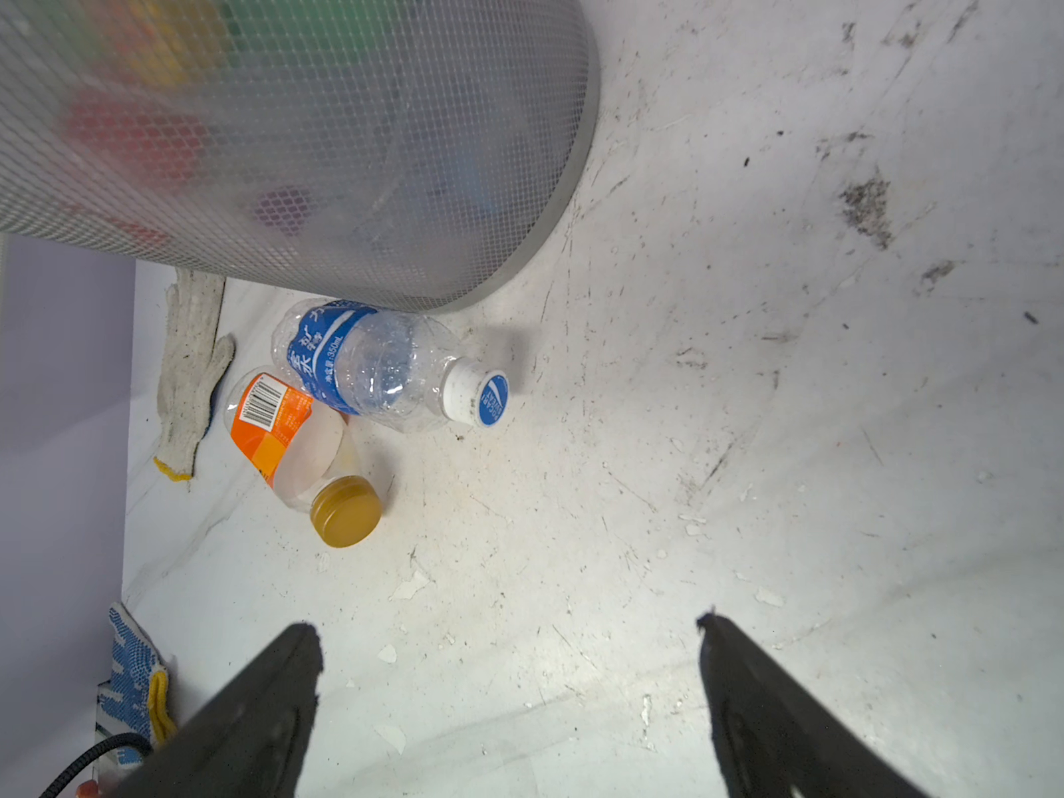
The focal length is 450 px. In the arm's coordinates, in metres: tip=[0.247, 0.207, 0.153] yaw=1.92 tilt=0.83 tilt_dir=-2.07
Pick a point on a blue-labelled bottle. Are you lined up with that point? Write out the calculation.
Blue-labelled bottle: at (383, 366)
Spot straight below the gripper: (673, 535)
Offset right in the picture ≈ -0.130 m
Offset up in the picture ≈ 0.077 m
Picture right, in the arm's axes = (cos(yaw), sin(yaw)) = (cos(1.92), sin(1.92)) = (-0.342, 0.940)
Picture up, in the arm's axes = (-sin(yaw), cos(yaw)) = (-0.940, -0.342)
Move = offset right × picture right + offset up × picture up = -0.130 × (-0.342, 0.940) + 0.077 × (-0.940, -0.342) = (-0.028, -0.149) m
New position = tip + move = (0.247, 0.207) + (-0.028, -0.149) = (0.219, 0.058) m
Length of the move = √((-0.028)² + (-0.149)²) = 0.152 m
Lined up (within 0.02 m)? 0.152 ≥ 0.02, so no
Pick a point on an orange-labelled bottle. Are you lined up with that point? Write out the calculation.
Orange-labelled bottle: at (300, 443)
Spot straight below the gripper: (673, 535)
Offset right in the picture ≈ -0.235 m
Offset up in the picture ≈ 0.040 m
Picture right, in the arm's axes = (cos(yaw), sin(yaw)) = (cos(1.92), sin(1.92)) = (-0.342, 0.940)
Picture up, in the arm's axes = (-sin(yaw), cos(yaw)) = (-0.940, -0.342)
Move = offset right × picture right + offset up × picture up = -0.235 × (-0.342, 0.940) + 0.040 × (-0.940, -0.342) = (0.043, -0.235) m
New position = tip + move = (0.247, 0.207) + (0.043, -0.235) = (0.290, -0.028) m
Length of the move = √(0.043² + (-0.235)²) = 0.239 m
Lined up (within 0.02 m)? 0.239 ≥ 0.02, so no
